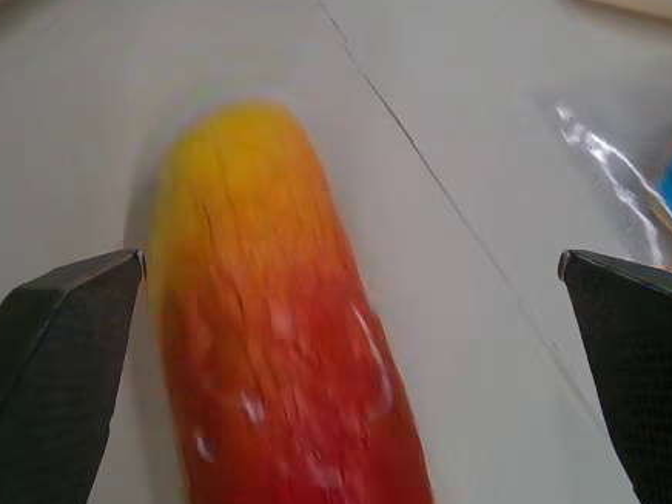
### is the surface at <178, 412> behind the surface at <661, 179> depth-wise
Reply YES or NO.
NO.

### The surface at <588, 307> and the surface at <241, 258>: which is further from the camera?
The surface at <241, 258>.

### Depth of the surface at <26, 338> from the viewer? (in metres)
About 0.065 m.

### Depth reading at the surface at <207, 321>? (in metres)
About 0.117 m.

### Quick one: depth of the surface at <389, 190>? (in metres)
About 0.194 m.

